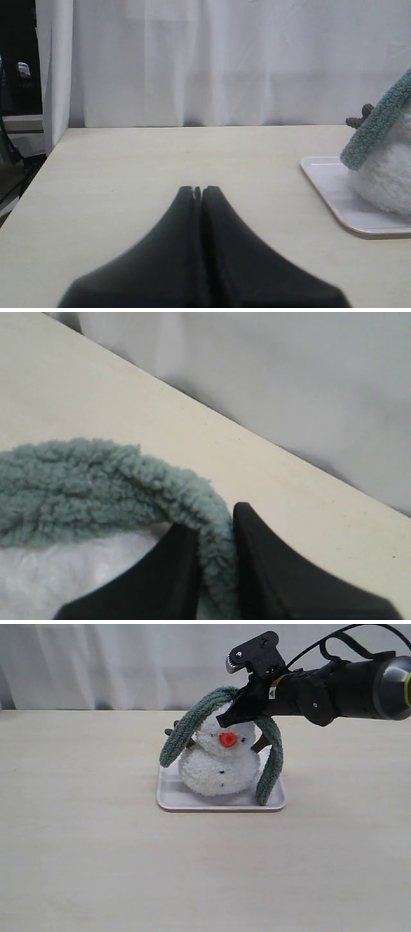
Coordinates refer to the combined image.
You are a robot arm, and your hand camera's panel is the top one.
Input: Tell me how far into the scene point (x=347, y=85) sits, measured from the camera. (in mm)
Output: 723 mm
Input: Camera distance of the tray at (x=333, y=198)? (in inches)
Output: 19.1 in
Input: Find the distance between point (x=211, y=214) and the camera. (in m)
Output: 0.093 m
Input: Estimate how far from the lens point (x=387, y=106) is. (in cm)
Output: 40.5 cm
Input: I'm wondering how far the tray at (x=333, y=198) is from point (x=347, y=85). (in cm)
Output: 34.5 cm
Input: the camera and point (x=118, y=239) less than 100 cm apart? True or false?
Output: true
